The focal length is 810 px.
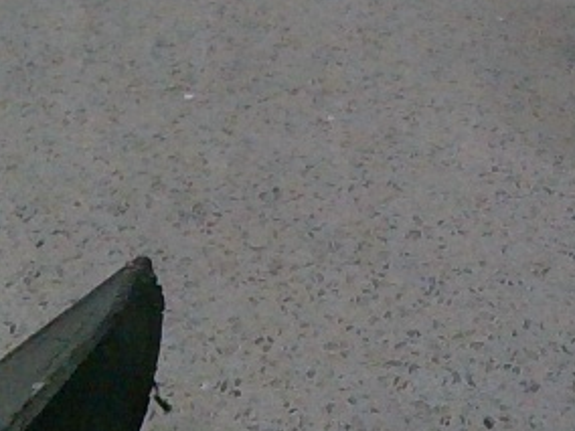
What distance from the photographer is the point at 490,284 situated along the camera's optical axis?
23.6cm

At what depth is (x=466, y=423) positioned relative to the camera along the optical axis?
20.1 cm

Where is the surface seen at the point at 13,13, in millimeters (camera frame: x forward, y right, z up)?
(386, -125, 94)

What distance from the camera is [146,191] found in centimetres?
27.7

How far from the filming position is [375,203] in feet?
0.875

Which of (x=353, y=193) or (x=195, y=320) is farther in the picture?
(x=353, y=193)

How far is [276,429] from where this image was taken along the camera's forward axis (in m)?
0.204

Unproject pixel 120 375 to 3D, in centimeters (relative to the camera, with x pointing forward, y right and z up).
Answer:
(9.4, -1.8, -1.7)

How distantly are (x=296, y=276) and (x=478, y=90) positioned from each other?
0.416 ft

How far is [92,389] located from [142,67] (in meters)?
0.269

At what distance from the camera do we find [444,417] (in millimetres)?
202

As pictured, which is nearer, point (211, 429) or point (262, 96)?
point (211, 429)

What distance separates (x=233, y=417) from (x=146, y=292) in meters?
0.114

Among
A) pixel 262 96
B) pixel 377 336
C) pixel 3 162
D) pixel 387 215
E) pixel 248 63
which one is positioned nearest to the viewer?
pixel 377 336

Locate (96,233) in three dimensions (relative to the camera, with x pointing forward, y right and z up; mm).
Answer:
(263, -58, -5)

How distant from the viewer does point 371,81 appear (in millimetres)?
327

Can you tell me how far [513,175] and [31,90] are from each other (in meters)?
0.190

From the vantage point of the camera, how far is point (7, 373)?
85 millimetres

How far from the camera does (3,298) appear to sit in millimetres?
244

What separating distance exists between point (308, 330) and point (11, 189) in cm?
11.8

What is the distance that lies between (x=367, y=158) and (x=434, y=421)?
0.361 feet

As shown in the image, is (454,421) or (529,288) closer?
(454,421)

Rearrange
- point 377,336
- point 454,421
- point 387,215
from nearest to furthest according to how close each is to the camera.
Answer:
1. point 454,421
2. point 377,336
3. point 387,215
